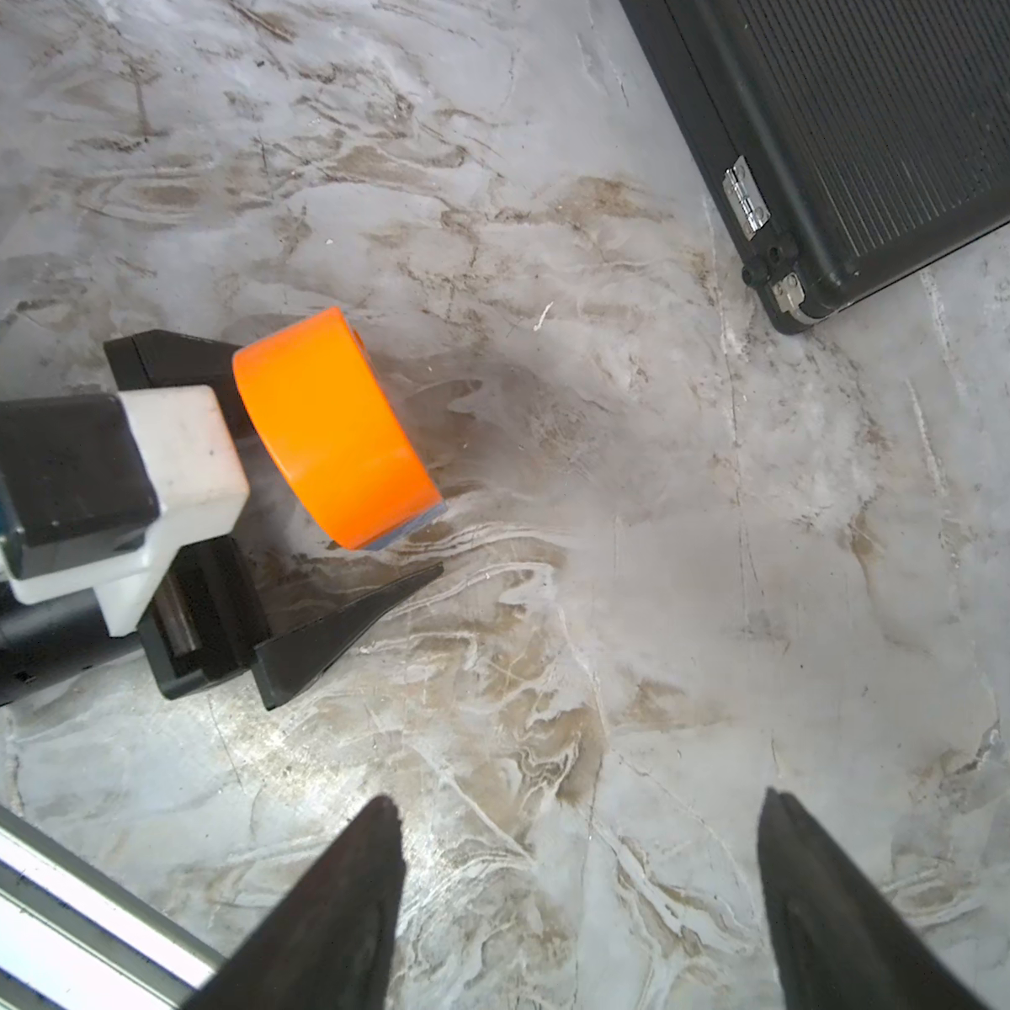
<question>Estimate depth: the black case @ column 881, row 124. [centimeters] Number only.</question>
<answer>27.7</answer>
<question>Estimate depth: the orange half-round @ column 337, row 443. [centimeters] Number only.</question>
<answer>15.4</answer>
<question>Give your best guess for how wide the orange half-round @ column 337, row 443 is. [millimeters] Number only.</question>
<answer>33</answer>
